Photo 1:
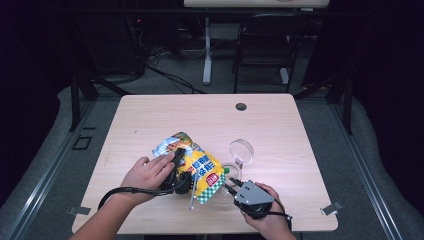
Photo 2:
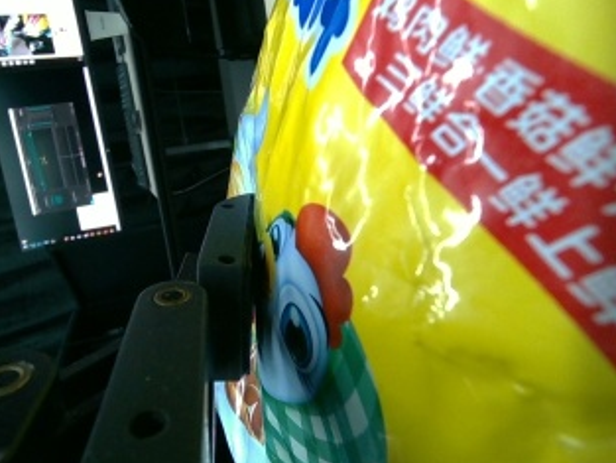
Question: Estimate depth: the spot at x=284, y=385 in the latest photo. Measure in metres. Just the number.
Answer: 0.09

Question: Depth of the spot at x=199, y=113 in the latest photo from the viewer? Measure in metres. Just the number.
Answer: 1.97

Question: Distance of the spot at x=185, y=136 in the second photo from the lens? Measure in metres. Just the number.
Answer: 1.96

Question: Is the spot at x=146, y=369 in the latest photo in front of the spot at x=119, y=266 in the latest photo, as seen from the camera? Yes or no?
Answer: Yes.

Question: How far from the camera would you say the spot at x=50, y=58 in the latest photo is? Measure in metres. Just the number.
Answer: 1.46

